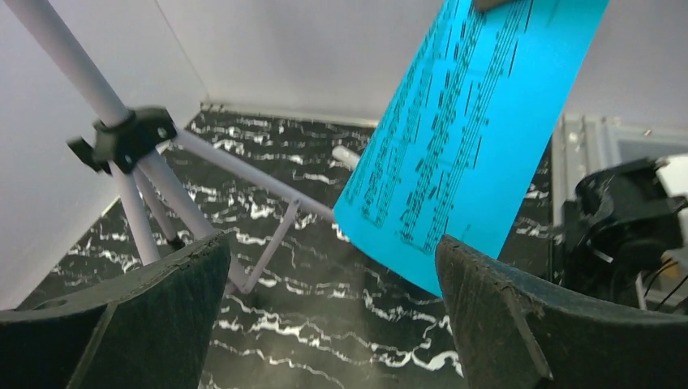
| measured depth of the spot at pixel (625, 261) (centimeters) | 32.6 |
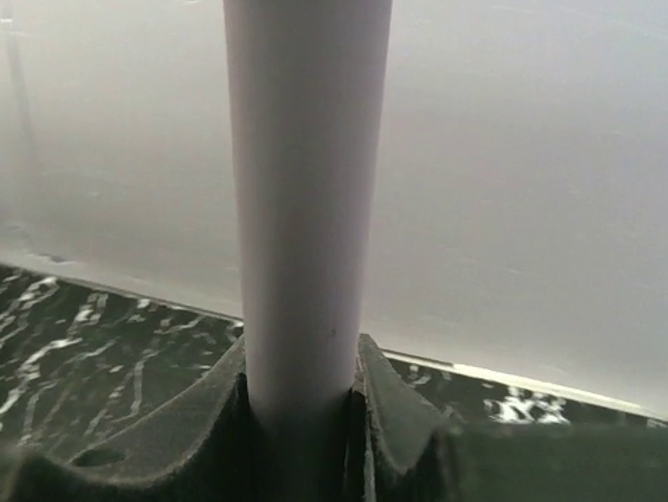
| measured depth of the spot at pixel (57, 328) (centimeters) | 56.0 |
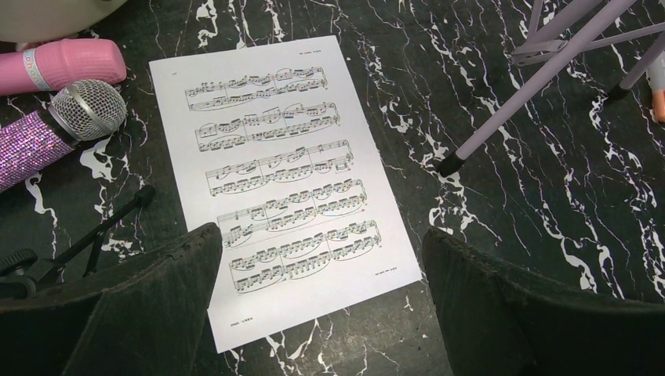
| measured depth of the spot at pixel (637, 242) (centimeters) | 41.8 |
